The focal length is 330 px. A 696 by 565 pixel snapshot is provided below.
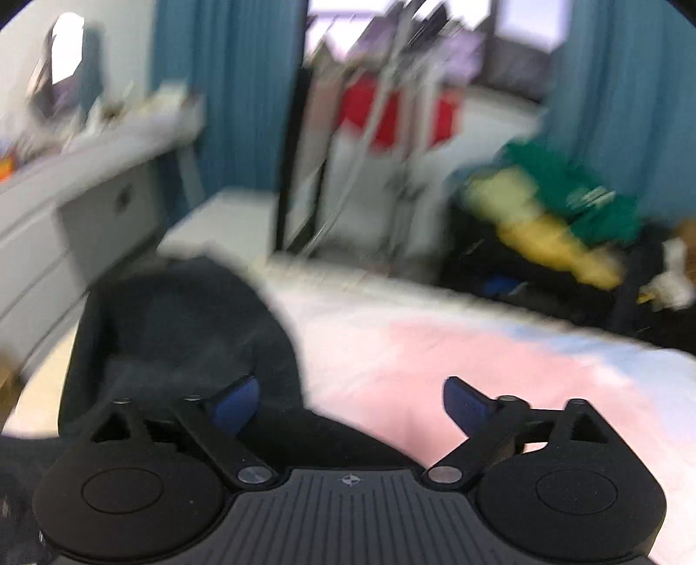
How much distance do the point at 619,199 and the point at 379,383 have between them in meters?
1.080

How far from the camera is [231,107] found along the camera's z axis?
1.297 meters

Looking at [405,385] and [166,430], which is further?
[405,385]

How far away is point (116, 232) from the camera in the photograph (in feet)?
4.474

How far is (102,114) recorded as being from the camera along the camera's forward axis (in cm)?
92.1

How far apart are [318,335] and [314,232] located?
81.8cm

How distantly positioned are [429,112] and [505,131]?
691mm

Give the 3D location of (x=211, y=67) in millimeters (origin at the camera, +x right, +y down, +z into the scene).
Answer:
(-687, -1156, 1180)

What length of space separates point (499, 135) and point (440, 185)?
0.362 metres

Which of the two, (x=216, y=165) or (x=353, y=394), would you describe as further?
(x=216, y=165)

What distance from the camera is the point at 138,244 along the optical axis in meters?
1.558

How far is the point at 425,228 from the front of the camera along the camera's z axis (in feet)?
4.938

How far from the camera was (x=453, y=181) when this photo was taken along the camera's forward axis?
1.116m

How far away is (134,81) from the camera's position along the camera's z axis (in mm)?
1114

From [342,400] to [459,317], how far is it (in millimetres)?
164

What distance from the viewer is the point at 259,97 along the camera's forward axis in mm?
1247

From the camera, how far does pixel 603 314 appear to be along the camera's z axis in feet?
2.683

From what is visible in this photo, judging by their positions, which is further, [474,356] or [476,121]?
[476,121]

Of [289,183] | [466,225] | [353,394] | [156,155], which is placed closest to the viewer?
[353,394]

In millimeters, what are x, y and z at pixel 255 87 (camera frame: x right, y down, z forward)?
(-441, -993, 1218)

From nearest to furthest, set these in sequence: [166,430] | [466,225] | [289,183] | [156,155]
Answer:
[166,430], [289,183], [466,225], [156,155]

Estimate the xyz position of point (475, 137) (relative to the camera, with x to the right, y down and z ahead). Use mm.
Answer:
(525, -704, 1193)

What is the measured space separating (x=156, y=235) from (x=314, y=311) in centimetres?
182.8
